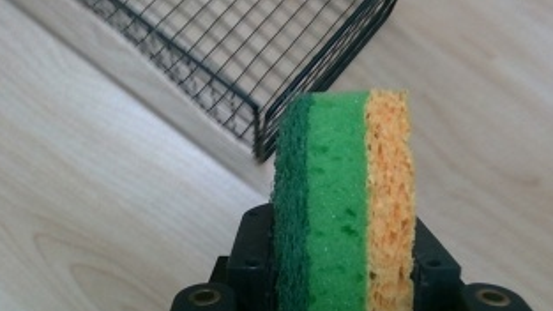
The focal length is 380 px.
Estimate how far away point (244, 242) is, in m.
0.086
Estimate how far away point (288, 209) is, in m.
0.075
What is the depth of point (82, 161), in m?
0.231
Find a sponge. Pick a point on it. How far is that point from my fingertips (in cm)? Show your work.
Where the fingertips would meet: pixel (324, 239), depth ≈ 11.2 cm
Sponge: pixel (343, 197), depth ≈ 7.0 cm
Forward = object depth - fingertip depth = 7.0 - 11.2 = -4.2 cm
Right of the fingertips ≈ 0.0 cm
Down from the fingertips ≈ -1.1 cm
Distance = √(forward² + right² + down²) = √((-4.2)² + 0.0² + (-1.1)²) = 4.3 cm
